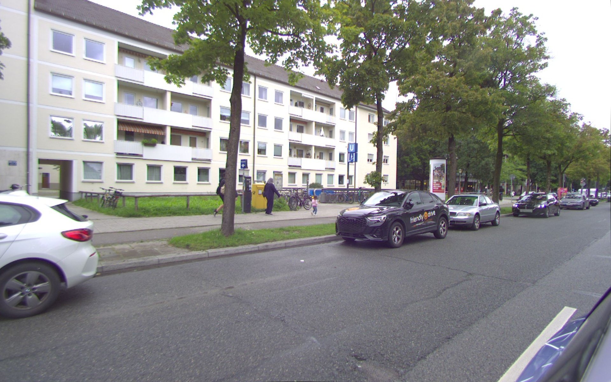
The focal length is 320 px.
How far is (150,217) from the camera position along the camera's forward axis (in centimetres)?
1193

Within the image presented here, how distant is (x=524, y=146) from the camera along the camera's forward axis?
26869 mm

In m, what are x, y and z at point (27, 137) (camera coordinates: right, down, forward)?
(-18.46, -3.21, 21.29)

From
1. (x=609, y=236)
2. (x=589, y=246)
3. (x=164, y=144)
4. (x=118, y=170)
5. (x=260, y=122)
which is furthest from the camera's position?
(x=260, y=122)

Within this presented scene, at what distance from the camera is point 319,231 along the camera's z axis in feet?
33.6

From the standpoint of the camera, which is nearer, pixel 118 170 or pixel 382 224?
pixel 382 224

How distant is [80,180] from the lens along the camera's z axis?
2332 centimetres

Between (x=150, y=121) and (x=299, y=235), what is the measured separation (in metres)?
22.1

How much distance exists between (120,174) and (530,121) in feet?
95.6

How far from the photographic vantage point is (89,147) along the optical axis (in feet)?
77.6

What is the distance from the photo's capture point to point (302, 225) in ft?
37.2

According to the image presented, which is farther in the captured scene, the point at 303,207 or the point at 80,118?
the point at 80,118

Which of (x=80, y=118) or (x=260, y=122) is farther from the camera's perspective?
(x=260, y=122)

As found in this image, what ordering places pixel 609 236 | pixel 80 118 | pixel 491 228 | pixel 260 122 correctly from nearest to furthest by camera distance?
pixel 609 236 < pixel 491 228 < pixel 80 118 < pixel 260 122

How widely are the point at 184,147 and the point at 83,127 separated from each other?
754 centimetres

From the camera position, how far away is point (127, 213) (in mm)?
12010

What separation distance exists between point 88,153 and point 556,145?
109ft

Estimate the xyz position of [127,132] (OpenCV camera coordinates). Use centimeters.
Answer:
(-1646, -497, 2984)

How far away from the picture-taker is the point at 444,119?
1735cm

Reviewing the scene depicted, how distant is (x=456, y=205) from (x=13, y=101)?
1072 inches

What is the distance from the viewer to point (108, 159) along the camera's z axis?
24.5 m

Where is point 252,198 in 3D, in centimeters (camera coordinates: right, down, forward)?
(-247, 55, 1586)

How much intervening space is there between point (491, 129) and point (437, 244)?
1968 cm
